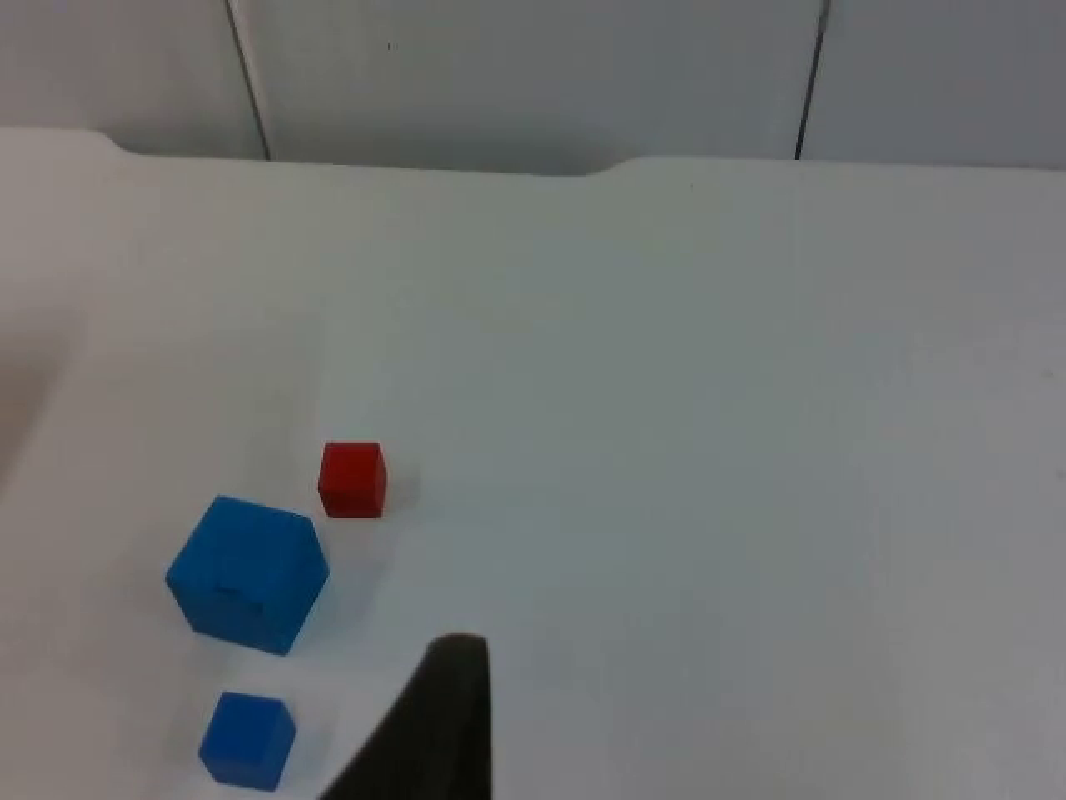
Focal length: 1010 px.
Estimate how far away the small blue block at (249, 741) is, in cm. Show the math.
Actual span ≈ 3.6 cm
Opposite edges: (208, 727), (287, 754)
Span in the image = sqrt((287 - 208)^2 + (754 - 727)^2) = 83 px
Depth = focal length * actual span / span in the image = 1010 * 3.6 / 83 = 43.8 cm
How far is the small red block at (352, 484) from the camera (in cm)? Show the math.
Actual span ≈ 3.9 cm
Opposite edges: (352, 444), (352, 517)
Span in the image = 517 - 444 = 73 px
Depth = focal length * actual span / span in the image = 1010 * 3.9 / 73 = 54.0 cm
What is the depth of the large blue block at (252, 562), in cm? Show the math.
Actual span ≈ 6.9 cm
Opposite edges: (215, 636), (280, 510)
Span in the image = sqrt((280 - 215)^2 + (636 - 510)^2) = 142 px
Depth = focal length * actual span / span in the image = 1010 * 6.9 / 142 = 49.1 cm
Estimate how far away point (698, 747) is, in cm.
46.2
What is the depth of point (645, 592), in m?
0.52
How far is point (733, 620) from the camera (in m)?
0.51
